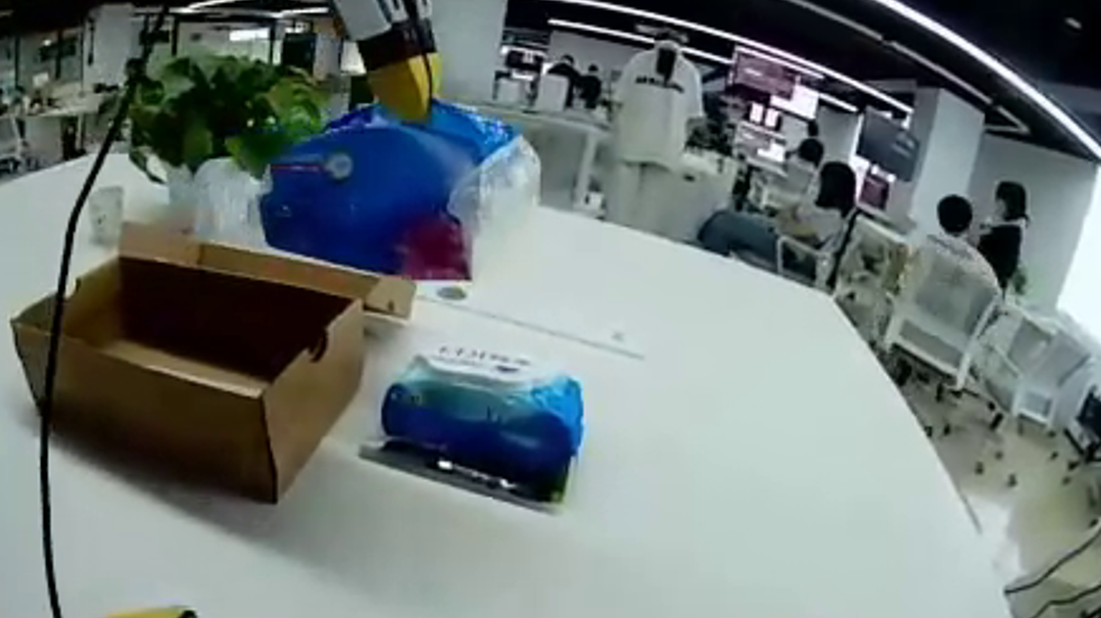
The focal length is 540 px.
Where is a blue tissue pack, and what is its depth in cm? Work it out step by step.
Pixel: (493, 412)
Endpoints: (401, 377), (579, 447)
Size in the image = sqrt((579 - 401)^2 + (447 - 377)^2) = 191 px
True size: about 13.9 cm
Distance from the camera = focal length * true size / size in the image = 540 * 13.9 / 191 = 39.3 cm
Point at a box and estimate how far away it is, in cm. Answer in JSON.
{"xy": [208, 354], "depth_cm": 47.6}
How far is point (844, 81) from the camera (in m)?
4.609
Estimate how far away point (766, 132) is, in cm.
277.7
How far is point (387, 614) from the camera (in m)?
0.286
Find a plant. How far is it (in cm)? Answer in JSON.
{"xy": [208, 107], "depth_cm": 62.5}
